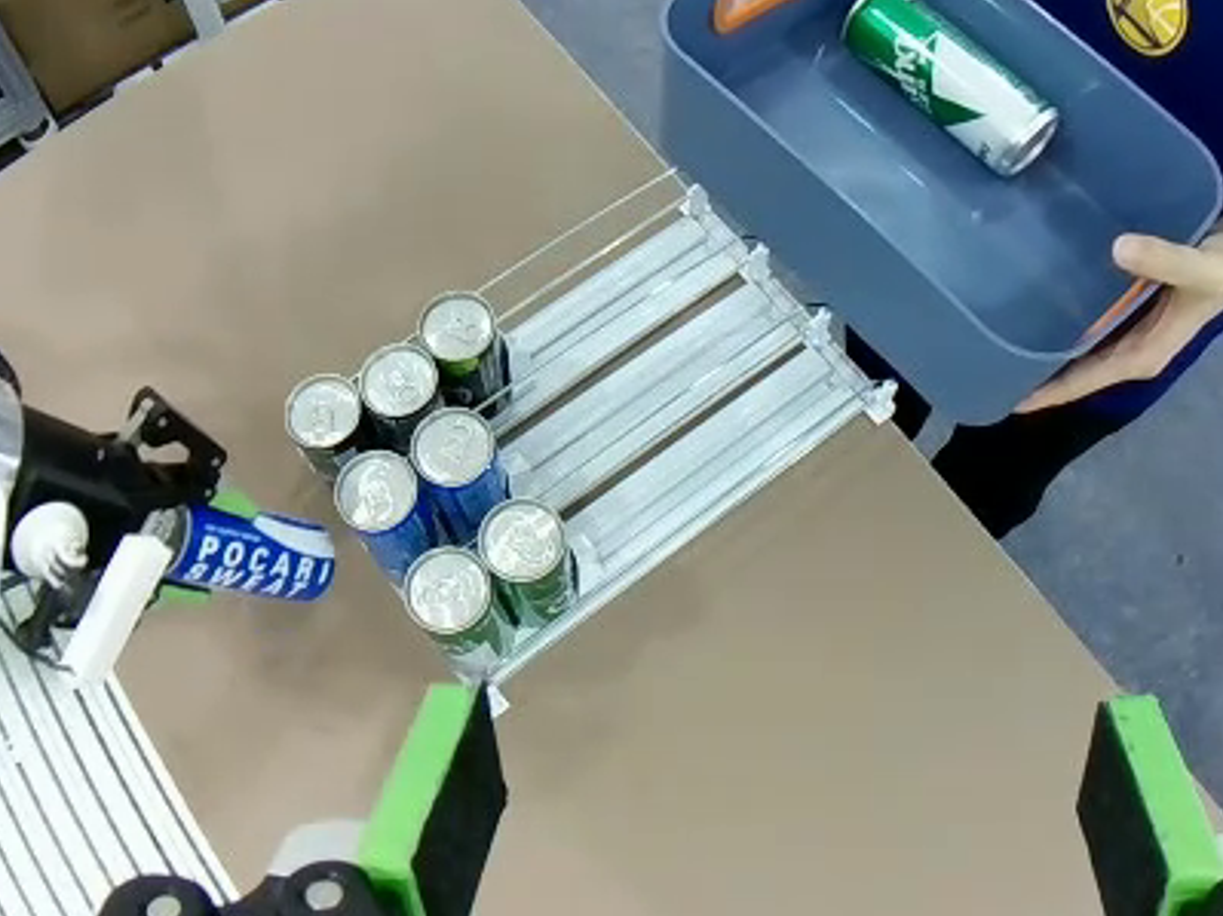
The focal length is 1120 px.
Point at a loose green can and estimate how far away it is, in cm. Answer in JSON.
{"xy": [948, 75], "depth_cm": 65.7}
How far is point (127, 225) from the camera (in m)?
0.93
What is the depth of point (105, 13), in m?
2.03
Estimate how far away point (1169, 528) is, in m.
1.73
